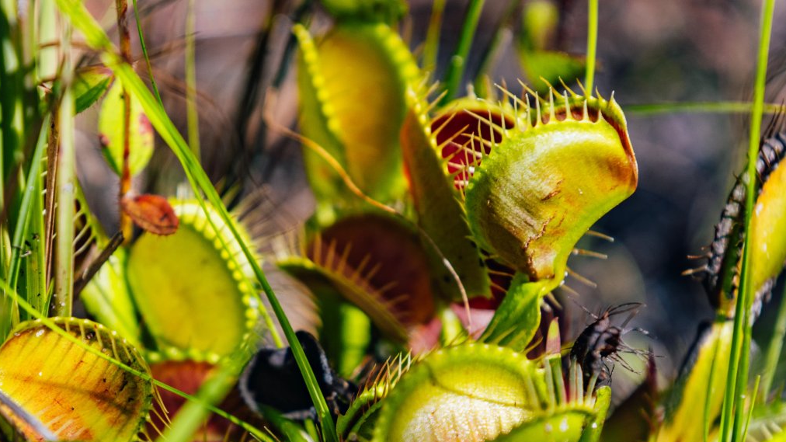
object length the small green leaf at x=118, y=132 (mm) ... 13
the small green leaf at x=118, y=132 camera depth (mm) ... 146
width of the small green leaf at x=118, y=132 (mm) ... 7
